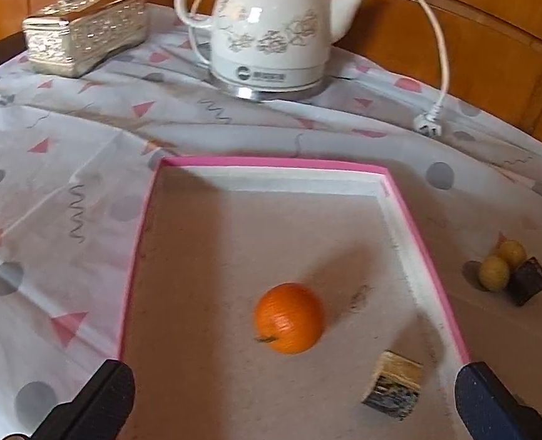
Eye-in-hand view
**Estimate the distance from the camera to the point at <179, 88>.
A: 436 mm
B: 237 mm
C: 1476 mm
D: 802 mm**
A

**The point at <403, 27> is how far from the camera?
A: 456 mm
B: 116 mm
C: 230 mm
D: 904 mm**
A

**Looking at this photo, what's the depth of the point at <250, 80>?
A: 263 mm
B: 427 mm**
B

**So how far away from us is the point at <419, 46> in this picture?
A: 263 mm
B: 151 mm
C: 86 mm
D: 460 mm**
D

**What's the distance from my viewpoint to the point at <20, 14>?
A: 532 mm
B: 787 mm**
B

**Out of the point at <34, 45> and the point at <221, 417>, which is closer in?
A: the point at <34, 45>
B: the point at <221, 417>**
B

